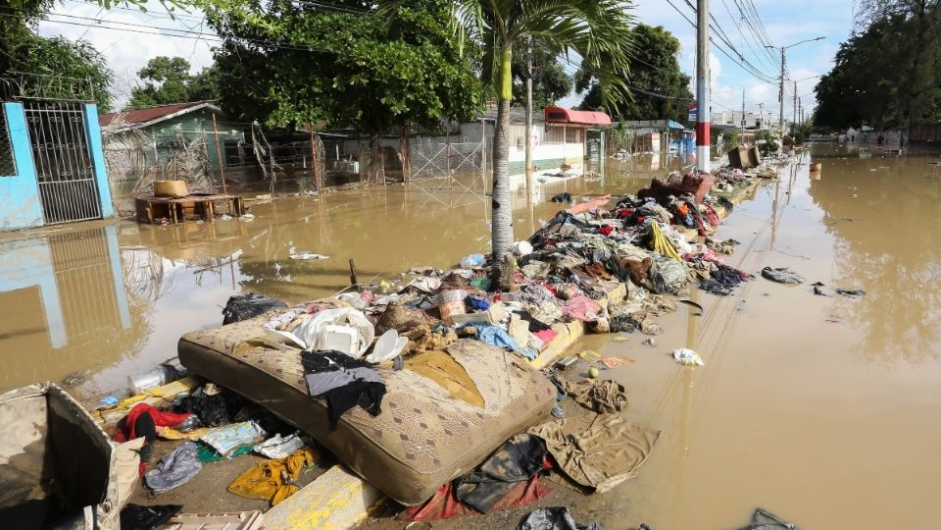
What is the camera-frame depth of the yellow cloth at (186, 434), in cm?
383.8
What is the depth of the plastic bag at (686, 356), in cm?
543.0
